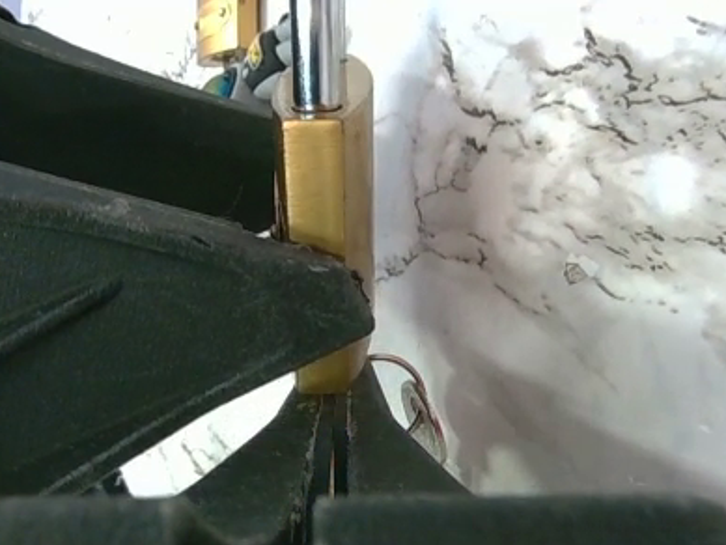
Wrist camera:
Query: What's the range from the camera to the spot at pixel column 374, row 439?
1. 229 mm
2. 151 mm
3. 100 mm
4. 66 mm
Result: 3.
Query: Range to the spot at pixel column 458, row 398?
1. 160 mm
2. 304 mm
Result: 1.
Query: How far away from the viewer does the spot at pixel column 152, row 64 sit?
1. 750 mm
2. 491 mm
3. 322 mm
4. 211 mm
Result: 3.
